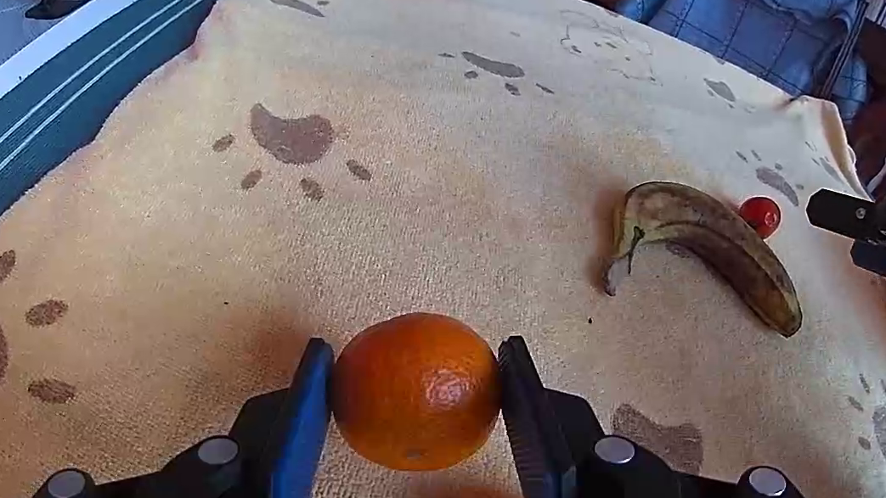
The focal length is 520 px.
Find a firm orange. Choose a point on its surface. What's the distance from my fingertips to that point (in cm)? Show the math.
Where the fingertips would meet: pixel (415, 353), depth ≈ 13.1 cm
Firm orange: pixel (417, 390), depth ≈ 10.0 cm
Ahead = object depth − fingertip depth = 10.0 − 13.1 = -3.1 cm
Right of the fingertips ≈ 0.0 cm
Down from the fingertips ≈ -0.1 cm
Straight-line distance = √(ahead² + right² + down²) = √((-3.1)² + 0.0² + (-0.1)²) = 3.1 cm
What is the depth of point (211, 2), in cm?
33.7
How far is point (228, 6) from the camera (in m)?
0.282
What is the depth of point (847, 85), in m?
0.823
